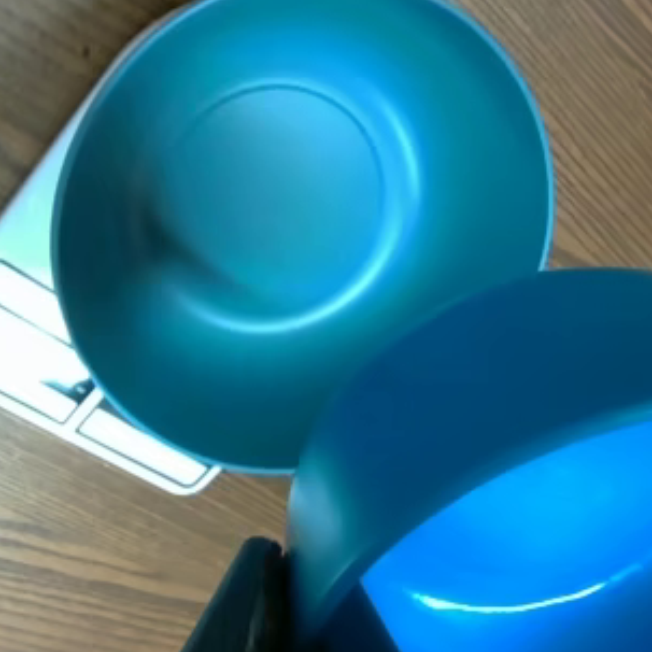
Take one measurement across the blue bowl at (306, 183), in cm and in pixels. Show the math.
True span ≈ 16.0 cm
Edges: (85, 361), (488, 35)
Span in pixels = √((488 - 85)² + (361 - 35)²) = 518 px
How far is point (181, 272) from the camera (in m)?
0.281
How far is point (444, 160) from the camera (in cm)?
27.4
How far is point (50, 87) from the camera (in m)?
0.275
